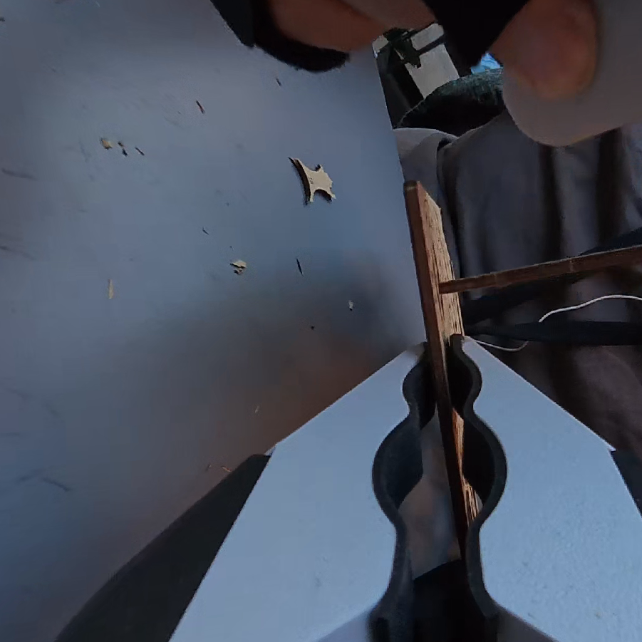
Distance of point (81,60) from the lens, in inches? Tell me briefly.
The camera is separated from point (81,60) by 7.6 in.
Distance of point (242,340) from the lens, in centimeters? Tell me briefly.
The estimated depth of point (242,340) from the camera is 20.4 cm.
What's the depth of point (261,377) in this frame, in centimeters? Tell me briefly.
The camera sees point (261,377) at a depth of 20.5 cm.
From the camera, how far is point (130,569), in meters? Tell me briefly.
Point (130,569) is at a depth of 0.080 m.
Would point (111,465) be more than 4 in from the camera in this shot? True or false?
True.
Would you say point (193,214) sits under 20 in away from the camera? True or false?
True.
